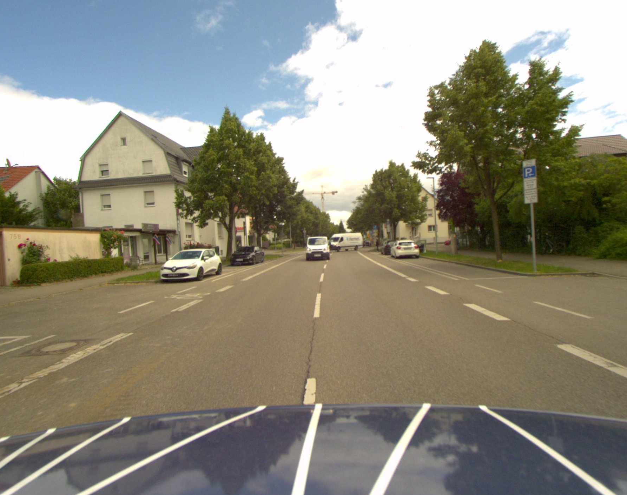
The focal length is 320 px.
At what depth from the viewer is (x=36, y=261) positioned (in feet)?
47.9

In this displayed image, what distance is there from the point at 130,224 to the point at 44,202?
1228 centimetres

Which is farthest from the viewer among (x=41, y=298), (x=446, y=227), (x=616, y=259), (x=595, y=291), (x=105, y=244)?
(x=446, y=227)

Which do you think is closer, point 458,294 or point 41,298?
point 458,294

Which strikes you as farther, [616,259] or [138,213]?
[138,213]

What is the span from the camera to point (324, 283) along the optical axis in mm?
12556

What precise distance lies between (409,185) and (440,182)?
14.1 m

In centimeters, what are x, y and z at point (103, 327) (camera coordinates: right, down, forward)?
(-464, 175, 716)

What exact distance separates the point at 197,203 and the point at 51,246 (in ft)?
32.8

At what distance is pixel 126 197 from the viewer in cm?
2978

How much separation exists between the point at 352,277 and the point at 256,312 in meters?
6.84

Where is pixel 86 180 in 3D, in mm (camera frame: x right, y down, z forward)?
(-21066, -6263, 30122)

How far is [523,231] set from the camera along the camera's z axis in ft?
68.0

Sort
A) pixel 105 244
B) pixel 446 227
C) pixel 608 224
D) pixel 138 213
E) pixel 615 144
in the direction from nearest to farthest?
pixel 608 224, pixel 105 244, pixel 138 213, pixel 615 144, pixel 446 227

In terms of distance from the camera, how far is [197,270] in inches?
562

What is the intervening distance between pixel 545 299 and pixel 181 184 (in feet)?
96.5

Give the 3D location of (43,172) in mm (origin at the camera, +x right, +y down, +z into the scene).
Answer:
(-28432, -7869, 34173)

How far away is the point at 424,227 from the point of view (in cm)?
5864

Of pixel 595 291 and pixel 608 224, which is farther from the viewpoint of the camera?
pixel 608 224

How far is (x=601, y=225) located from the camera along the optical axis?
16392 millimetres

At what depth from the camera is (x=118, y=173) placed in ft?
101

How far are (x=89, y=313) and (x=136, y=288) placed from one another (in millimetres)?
4936

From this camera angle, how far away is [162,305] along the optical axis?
948 cm
